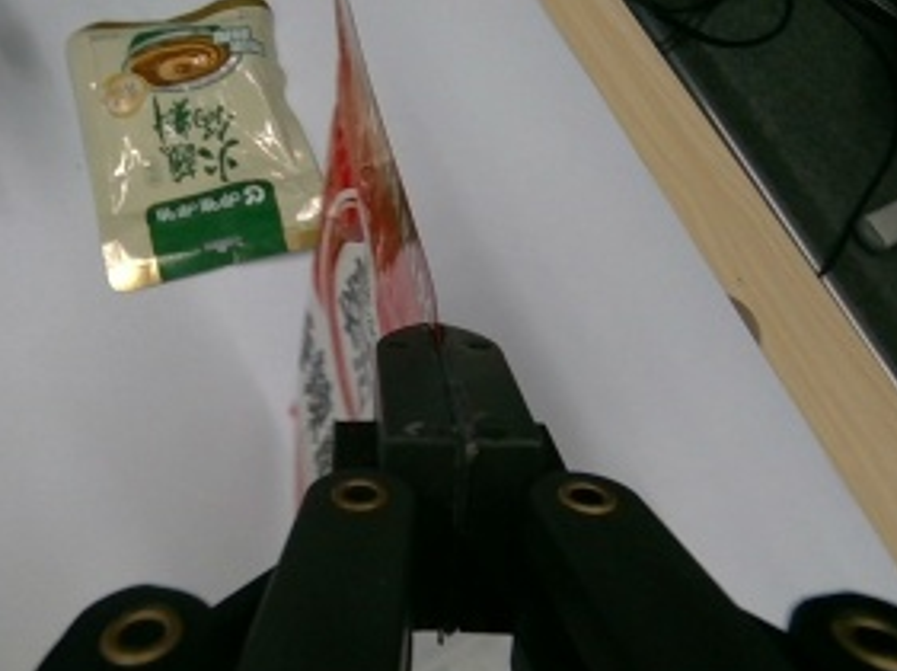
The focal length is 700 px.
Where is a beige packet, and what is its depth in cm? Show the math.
Position in the image: (202, 164)
Opposite edges: (87, 162), (294, 121)
Size in the image = √((294 − 87)² + (162 − 121)²) = 211 px
Physical size ≈ 12.4 cm
Depth = focal length × physical size ÷ size in the image = 700 × 12.4 ÷ 211 = 41.1 cm
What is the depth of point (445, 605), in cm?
8.2
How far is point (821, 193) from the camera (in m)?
1.332
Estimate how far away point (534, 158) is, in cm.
44.4
